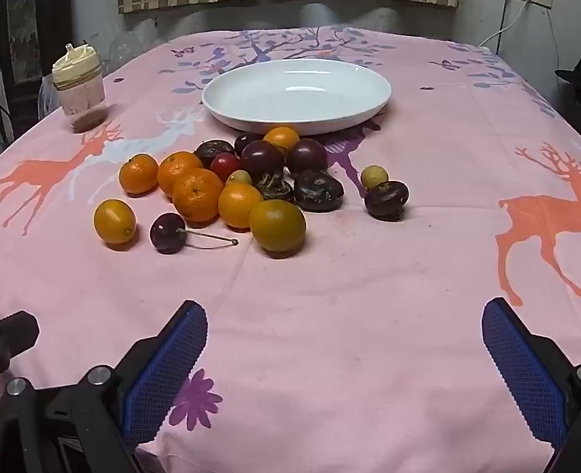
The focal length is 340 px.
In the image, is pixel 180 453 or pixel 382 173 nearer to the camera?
pixel 180 453

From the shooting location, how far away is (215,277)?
9.35 inches

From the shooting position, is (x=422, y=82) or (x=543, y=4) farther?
(x=543, y=4)

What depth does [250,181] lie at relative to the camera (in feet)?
0.97

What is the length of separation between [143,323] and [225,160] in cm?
16.9

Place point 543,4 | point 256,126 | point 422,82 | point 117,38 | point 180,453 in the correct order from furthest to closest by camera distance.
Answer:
point 117,38 > point 543,4 > point 422,82 > point 256,126 > point 180,453

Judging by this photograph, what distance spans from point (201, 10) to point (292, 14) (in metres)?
0.40

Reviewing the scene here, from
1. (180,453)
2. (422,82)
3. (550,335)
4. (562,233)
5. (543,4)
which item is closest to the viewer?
(180,453)

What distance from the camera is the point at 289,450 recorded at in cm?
14.3

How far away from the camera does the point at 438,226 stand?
258mm

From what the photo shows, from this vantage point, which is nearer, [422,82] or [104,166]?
[104,166]

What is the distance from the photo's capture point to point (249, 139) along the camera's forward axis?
339 mm

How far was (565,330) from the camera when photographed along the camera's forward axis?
0.17 m

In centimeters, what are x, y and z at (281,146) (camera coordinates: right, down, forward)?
(-1.0, -8.7, 32.7)

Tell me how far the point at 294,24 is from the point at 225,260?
4.115ft

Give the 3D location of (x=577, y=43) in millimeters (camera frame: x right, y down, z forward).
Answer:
(1165, -793, 878)

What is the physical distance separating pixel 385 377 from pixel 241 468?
89 millimetres

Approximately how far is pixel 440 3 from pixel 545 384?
1273mm

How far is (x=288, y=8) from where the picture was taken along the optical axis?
1134 millimetres

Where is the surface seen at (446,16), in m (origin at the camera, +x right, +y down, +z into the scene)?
(0.573, -0.842, 1.018)

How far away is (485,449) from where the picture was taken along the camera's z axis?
127 mm

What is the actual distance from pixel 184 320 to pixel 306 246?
16.5cm

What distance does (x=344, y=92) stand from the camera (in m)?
0.47
